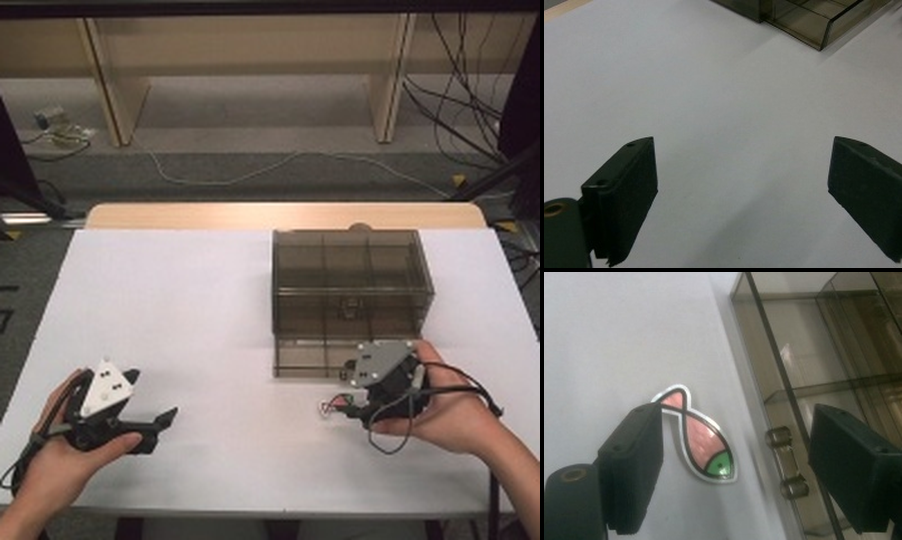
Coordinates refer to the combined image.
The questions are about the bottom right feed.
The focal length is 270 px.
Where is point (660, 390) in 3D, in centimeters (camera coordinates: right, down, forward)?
(-3.4, -0.8, 14.6)

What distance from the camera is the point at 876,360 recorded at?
0.646 ft

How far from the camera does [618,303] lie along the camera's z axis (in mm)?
156

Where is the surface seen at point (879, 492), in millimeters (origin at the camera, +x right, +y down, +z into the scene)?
(38, 21, 68)

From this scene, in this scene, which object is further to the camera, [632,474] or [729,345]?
[729,345]

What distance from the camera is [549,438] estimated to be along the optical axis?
0.400ft

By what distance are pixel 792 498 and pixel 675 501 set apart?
0.055 meters

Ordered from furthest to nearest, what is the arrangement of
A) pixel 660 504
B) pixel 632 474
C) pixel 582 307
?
1. pixel 582 307
2. pixel 660 504
3. pixel 632 474

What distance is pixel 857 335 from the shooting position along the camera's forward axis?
20.1 cm

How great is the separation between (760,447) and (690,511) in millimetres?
51

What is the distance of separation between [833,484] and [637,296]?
14.7cm

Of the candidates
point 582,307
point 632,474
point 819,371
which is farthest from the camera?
point 819,371

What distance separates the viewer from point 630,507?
65 millimetres

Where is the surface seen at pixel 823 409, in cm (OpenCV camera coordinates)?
(3.3, 0.1, 9.0)

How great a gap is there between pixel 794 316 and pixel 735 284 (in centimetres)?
4.8

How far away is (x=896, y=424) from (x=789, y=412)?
0.306 feet

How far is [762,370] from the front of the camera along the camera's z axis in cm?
15.7

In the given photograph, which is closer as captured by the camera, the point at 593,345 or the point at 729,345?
the point at 593,345

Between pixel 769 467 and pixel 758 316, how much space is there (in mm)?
83

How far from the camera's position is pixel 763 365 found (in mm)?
155

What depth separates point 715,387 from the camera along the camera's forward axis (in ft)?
0.513

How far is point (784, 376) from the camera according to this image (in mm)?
136

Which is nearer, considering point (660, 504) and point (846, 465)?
point (846, 465)
